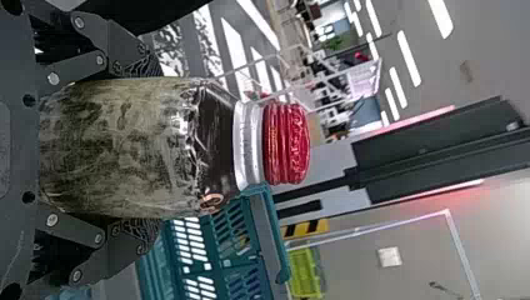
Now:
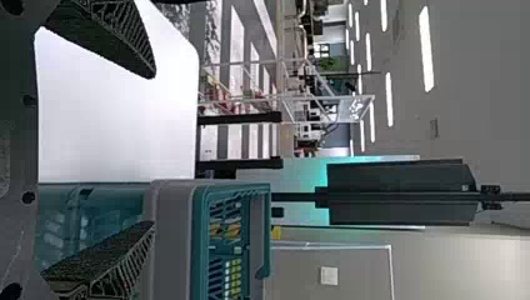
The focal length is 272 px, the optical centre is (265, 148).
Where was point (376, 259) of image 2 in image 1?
[436, 227]
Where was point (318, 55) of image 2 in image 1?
[323, 38]
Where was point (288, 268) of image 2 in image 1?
[344, 258]
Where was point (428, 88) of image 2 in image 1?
[445, 34]
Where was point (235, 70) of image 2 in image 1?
[241, 75]
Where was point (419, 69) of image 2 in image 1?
[431, 16]
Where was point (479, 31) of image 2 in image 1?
out of view
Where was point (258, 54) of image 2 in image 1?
[261, 55]
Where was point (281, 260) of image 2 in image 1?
[333, 253]
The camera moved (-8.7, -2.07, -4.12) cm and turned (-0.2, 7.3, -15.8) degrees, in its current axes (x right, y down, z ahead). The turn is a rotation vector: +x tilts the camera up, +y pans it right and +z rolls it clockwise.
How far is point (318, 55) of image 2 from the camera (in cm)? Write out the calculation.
Same point in image 1: (323, 38)
Lens distortion: small
Without the rotation = (323, 38) rotated by (0.2, -7.3, 15.8) degrees = (315, 54)
Parallax in x = 315 − 318 = -3 px, too small to triangulate
Estimated depth ≈ 779.1 cm
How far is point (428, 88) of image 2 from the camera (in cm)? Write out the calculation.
Same point in image 1: (445, 34)
Lens distortion: small
Without the rotation = (445, 34) rotated by (0.2, -7.3, 15.8) degrees = (421, 86)
Parallax in x = 421 − 428 = -7 px, too small to triangulate
Estimated depth ≈ 404.7 cm
